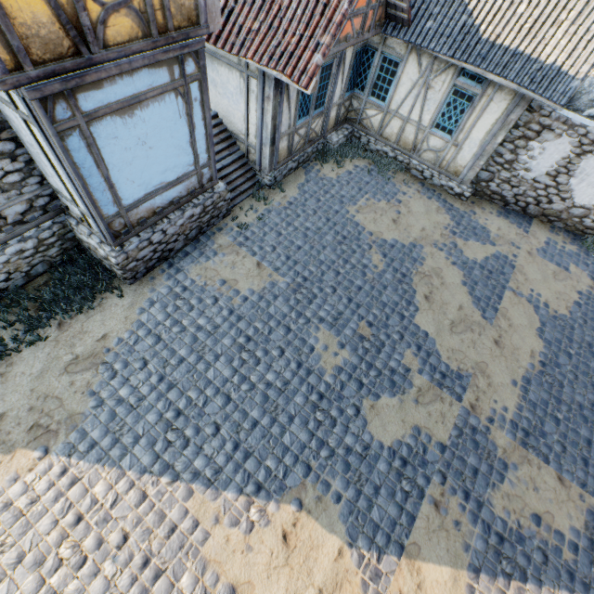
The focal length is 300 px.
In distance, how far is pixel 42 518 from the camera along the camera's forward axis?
15.2 ft

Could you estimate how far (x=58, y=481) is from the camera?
4.90 m

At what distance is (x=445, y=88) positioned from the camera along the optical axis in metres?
8.84

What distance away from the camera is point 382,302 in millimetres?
7711

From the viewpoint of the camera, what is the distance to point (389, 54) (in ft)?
29.8

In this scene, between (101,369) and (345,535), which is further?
(101,369)

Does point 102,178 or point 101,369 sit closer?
point 102,178

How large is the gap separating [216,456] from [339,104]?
10884mm

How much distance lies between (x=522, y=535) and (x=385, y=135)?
37.9 feet

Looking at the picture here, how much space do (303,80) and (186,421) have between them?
23.5ft

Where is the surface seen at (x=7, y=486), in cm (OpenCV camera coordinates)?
(-465, 305, 477)

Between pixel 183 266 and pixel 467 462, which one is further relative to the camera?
pixel 183 266

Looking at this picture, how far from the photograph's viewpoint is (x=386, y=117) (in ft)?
33.9

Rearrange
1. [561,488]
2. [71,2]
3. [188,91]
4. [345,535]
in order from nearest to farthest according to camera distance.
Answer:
[71,2] → [345,535] → [188,91] → [561,488]

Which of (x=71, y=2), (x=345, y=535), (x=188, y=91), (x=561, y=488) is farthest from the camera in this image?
(x=561, y=488)

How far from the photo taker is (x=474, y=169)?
9828 mm

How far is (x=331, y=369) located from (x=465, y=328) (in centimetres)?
382

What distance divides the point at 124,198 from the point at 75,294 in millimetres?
2500

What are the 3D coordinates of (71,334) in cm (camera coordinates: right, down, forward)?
(-467, 78, 616)

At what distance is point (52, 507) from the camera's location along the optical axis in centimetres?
472

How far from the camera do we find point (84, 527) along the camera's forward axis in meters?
4.65

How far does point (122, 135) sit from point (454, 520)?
8.97 m

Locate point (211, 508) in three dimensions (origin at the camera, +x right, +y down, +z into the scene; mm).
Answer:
(-1445, 3555, 5000)
